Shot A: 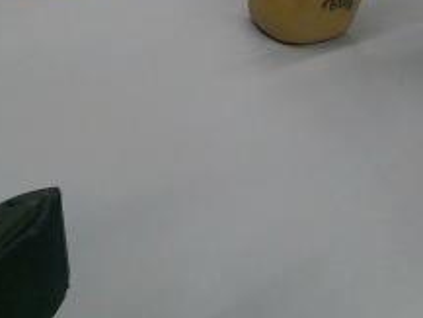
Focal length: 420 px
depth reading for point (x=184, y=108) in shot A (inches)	9.9
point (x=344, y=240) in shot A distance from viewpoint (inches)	7.4
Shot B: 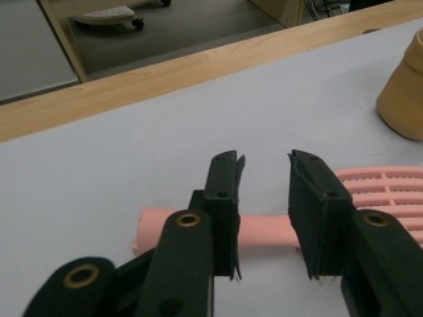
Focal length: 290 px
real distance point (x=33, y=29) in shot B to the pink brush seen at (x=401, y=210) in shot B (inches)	51.5
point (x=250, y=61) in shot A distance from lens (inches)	11.8
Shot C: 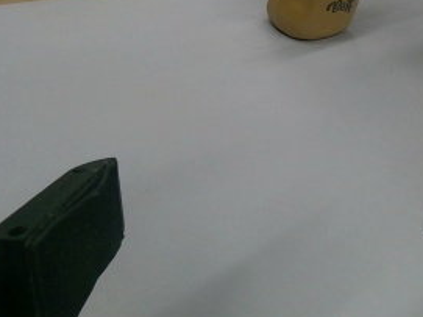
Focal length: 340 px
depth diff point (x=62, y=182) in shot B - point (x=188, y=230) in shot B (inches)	7.0
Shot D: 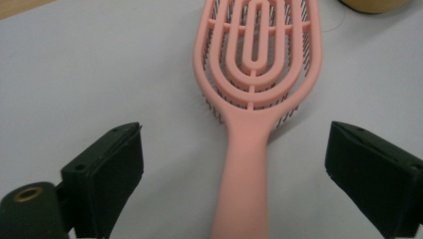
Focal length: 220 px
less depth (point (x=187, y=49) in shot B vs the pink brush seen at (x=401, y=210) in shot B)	pink brush seen at (x=401, y=210) in shot B
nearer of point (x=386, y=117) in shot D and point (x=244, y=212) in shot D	point (x=244, y=212) in shot D
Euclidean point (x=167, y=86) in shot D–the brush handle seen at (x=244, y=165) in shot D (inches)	3.4
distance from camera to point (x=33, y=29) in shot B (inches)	43.3
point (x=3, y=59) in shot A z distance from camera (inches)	10.7
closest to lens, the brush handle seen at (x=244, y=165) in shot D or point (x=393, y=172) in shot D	point (x=393, y=172) in shot D
